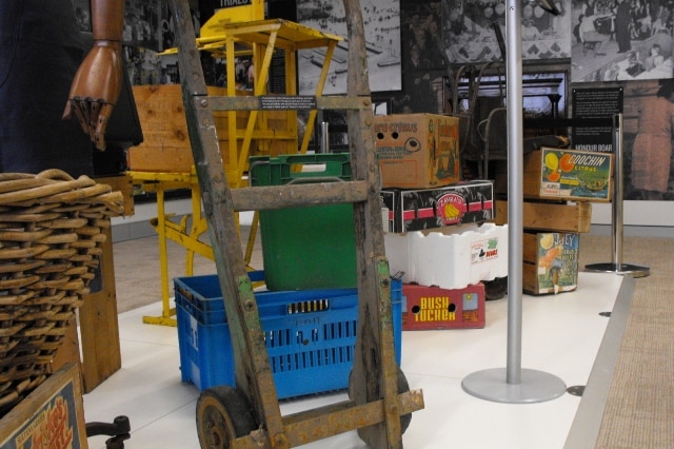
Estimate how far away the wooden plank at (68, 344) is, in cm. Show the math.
Endpoints: (75, 315), (74, 363)
Real size ≈ 14.8 cm
Size in the image = √((75 - 74)² + (363 - 315)²) = 48 px
Focal length ≈ 700 px
Depth = focal length · real size / size in the image = 700 · 14.8 / 48 = 215.8 cm
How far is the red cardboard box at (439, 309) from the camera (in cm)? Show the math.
Endpoints: (402, 307), (485, 306)
Real size ≈ 36.1 cm
Size in the image = √((485 - 402)² + (307 - 306)²) = 83 px
Depth = focal length · real size / size in the image = 700 · 36.1 / 83 = 304.5 cm
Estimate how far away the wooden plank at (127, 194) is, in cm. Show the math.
Endpoints: (105, 176), (133, 215)
Real size ≈ 17.5 cm
Size in the image = √((133 - 105)² + (215 - 176)²) = 48 px
Depth = focal length · real size / size in the image = 700 · 17.5 / 48 = 255.2 cm
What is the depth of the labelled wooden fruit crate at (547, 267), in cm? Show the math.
Endpoints: (550, 232), (550, 294)
Real size ≈ 32.7 cm
Size in the image = 294 - 232 = 62 px
Depth = focal length · real size / size in the image = 700 · 32.7 / 62 = 369.2 cm
